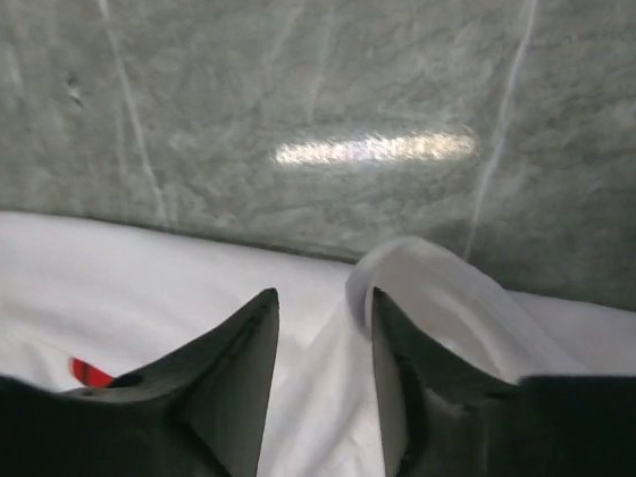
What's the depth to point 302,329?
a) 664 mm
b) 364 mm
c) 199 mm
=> c
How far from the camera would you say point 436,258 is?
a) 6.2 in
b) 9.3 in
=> a
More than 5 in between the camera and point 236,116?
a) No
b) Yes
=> b
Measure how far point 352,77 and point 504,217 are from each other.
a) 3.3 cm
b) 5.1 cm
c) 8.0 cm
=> c
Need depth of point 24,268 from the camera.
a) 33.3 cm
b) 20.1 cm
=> a
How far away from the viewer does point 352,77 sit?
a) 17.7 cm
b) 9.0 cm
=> a
